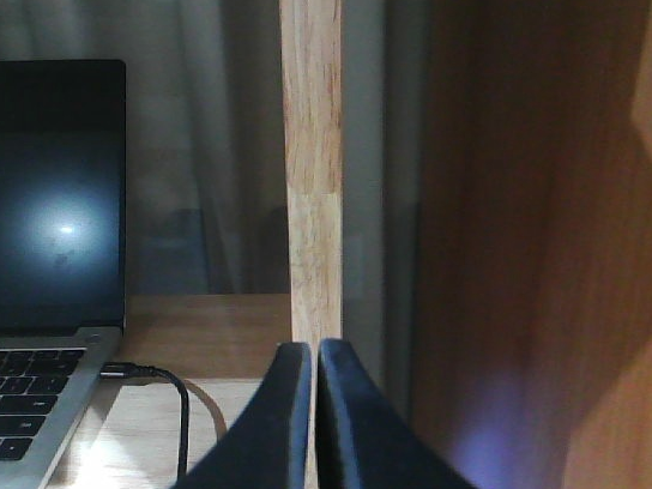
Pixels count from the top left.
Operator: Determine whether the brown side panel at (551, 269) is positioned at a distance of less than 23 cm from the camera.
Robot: no
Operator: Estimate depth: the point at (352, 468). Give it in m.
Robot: about 0.075 m
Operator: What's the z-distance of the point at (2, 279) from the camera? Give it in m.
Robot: about 0.473 m
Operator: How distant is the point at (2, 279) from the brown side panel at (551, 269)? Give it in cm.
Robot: about 41.6 cm
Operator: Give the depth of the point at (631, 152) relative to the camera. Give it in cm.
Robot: about 32.8 cm
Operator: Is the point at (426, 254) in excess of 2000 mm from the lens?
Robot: no
